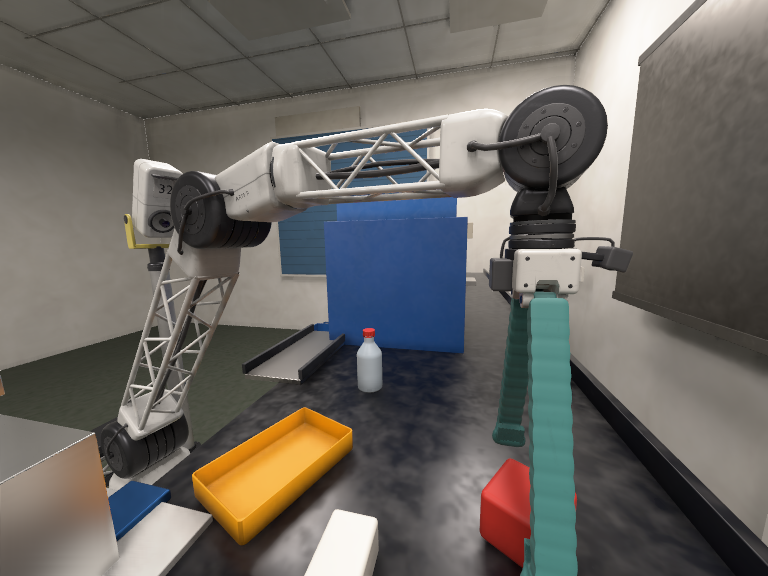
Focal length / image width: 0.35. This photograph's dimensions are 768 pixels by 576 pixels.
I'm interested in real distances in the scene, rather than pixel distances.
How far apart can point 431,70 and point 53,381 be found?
5.104 m

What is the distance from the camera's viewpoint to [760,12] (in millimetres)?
997

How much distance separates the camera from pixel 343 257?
1044 mm

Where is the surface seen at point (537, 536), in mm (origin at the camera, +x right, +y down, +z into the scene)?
(136, 220, 256)

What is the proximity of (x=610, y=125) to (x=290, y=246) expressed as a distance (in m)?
3.702

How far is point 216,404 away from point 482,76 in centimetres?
428.4

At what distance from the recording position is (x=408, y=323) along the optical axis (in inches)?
40.35

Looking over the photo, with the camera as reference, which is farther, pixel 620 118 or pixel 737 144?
pixel 620 118

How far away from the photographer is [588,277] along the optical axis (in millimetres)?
2645

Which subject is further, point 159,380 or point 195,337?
point 195,337

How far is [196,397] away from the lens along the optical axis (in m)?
2.488

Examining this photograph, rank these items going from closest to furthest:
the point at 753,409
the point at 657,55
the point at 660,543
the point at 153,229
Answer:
the point at 660,543, the point at 153,229, the point at 753,409, the point at 657,55

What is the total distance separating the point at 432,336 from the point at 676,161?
147.8cm

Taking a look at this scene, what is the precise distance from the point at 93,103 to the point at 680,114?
6.028m

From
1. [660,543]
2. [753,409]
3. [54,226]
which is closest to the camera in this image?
[660,543]

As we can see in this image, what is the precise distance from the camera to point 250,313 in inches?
179.16

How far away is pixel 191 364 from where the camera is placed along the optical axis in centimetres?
317.4

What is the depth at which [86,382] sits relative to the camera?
2795 millimetres

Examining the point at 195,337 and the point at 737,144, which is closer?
the point at 737,144

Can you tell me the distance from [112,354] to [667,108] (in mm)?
5409

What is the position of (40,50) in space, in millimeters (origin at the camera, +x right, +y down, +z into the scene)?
(-3398, -2349, 2857)

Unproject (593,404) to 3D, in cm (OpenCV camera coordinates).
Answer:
(48.9, 27.2, 67.4)

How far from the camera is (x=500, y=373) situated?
2.769ft
